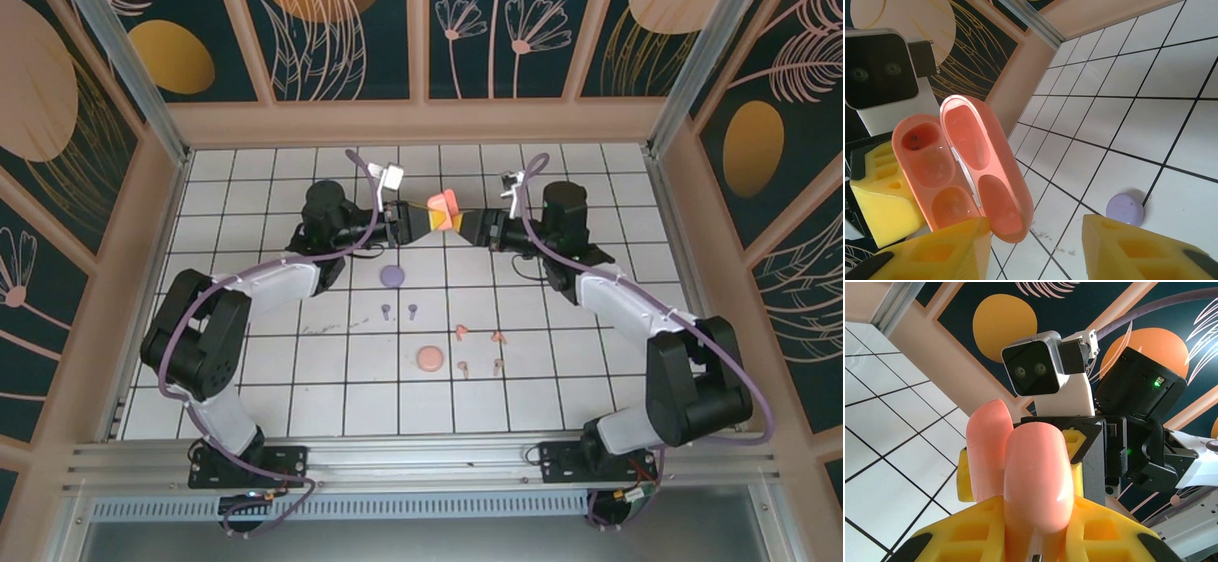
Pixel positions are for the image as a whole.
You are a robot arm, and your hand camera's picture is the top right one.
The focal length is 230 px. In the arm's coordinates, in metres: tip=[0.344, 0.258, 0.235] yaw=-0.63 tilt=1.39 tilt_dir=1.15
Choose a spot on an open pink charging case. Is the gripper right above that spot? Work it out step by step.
Open pink charging case: at (961, 169)
Going straight down, the gripper lands at: (1036, 227)
Gap right in the image ~ -0.009 m
Gap up in the image ~ 0.018 m
Image right, in the arm's axes = (cos(yaw), sin(yaw)) = (cos(-0.63), sin(-0.63)) = (0.808, -0.589)
Image up, in the arm's axes = (-sin(yaw), cos(yaw)) = (0.589, 0.808)
Move = gap right * image right + gap up * image up = -0.009 * (0.808, -0.589) + 0.018 * (0.589, 0.808) = (0.003, 0.020) m
Target = tip + move = (0.344, 0.258) + (0.003, 0.020) = (0.347, 0.278) m
Distance to move = sqrt(0.003**2 + 0.020**2) = 0.02022 m
Lined up (within 0.02 m)? 0.02022 >= 0.02, so no
